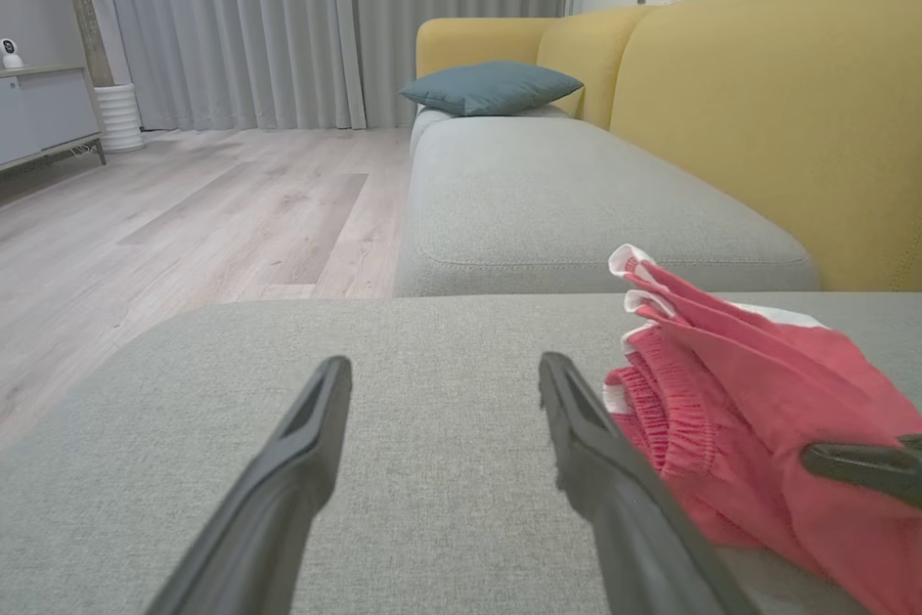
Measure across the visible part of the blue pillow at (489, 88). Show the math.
True size: about 65.4 cm
Edges: (401, 90), (583, 86)
Apparent size = sqrt((583 - 401)^2 + (90 - 86)^2) = 182 px
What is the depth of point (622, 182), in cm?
78.0
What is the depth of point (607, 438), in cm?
8.0
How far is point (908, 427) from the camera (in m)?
0.164
